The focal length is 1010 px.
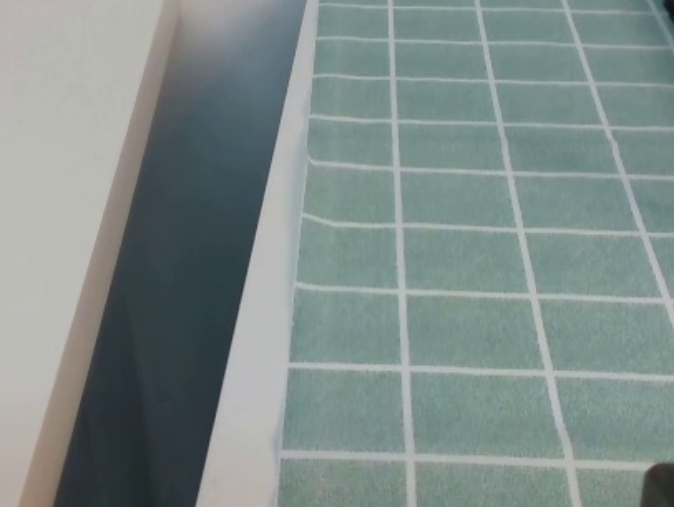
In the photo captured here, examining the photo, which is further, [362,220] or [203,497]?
[362,220]

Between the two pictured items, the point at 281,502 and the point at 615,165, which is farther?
the point at 615,165

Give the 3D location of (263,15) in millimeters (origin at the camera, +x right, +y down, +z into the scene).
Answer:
(-53, -171, 733)

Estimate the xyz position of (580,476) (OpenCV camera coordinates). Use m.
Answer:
(0.081, 0.075, 0.337)

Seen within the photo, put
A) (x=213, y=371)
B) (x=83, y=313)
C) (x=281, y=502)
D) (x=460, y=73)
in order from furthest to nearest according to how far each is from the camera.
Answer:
(x=213, y=371) → (x=460, y=73) → (x=83, y=313) → (x=281, y=502)

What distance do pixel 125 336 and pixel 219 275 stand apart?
0.115 meters

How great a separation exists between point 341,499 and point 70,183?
0.783ft

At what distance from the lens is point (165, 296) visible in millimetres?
881

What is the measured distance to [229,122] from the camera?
0.783 meters

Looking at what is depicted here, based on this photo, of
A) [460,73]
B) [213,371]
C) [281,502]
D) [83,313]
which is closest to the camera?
[281,502]

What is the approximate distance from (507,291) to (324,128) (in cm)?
15.5

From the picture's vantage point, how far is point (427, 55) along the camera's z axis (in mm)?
603

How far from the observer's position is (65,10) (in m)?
0.647

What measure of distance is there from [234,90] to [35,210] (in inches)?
12.65

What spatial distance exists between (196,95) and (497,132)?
0.313 metres

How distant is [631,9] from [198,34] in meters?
0.303

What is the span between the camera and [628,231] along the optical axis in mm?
458

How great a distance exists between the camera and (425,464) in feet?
1.111

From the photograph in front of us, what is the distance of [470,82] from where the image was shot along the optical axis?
1.892 feet

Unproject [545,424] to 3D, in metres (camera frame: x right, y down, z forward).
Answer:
(0.074, 0.061, 0.356)

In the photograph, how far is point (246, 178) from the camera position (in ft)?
2.658

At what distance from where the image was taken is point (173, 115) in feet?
2.567

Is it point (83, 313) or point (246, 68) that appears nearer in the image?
point (83, 313)
